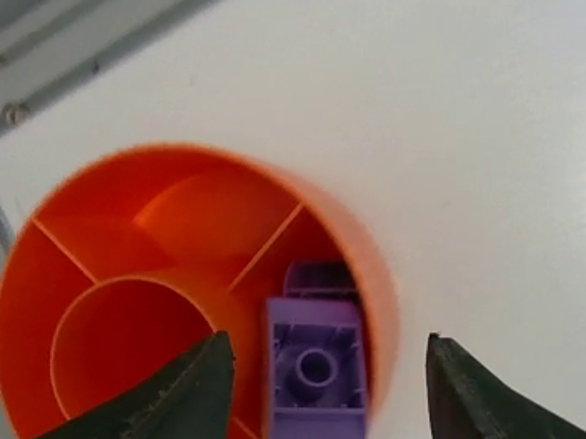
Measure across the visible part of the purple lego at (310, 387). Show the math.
Physical size ~ 3.1 cm
Endpoints: (270, 387), (365, 389)
Apparent size = sqrt((365 - 270)**2 + (389 - 387)**2) = 95 px
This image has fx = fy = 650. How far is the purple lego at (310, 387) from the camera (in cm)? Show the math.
Depth = focal length * physical size / apparent size = 650 * 3.1 / 95 = 21.2 cm
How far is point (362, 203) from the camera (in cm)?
30.9
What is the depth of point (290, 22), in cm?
30.9
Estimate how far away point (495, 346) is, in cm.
30.3
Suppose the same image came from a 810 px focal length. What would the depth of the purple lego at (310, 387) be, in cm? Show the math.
Depth = focal length * physical size / apparent size = 810 * 3.1 / 95 = 26.4 cm
